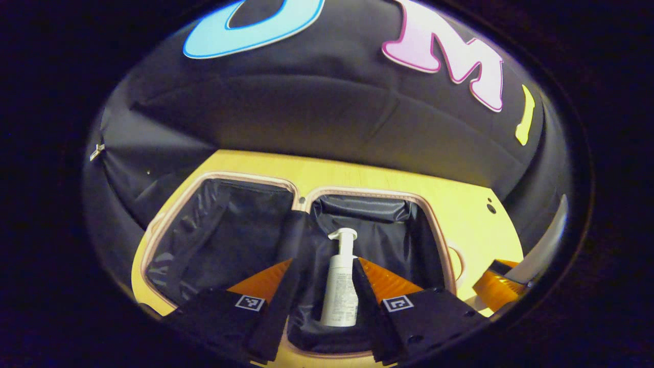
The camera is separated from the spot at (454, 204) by 15.3 in.
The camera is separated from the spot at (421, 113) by 10.4 in.
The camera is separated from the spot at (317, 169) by 17.3 in.
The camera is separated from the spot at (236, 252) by 7.9 in.
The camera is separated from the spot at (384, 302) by 2.5 in.
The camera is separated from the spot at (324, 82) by 9.0 in.
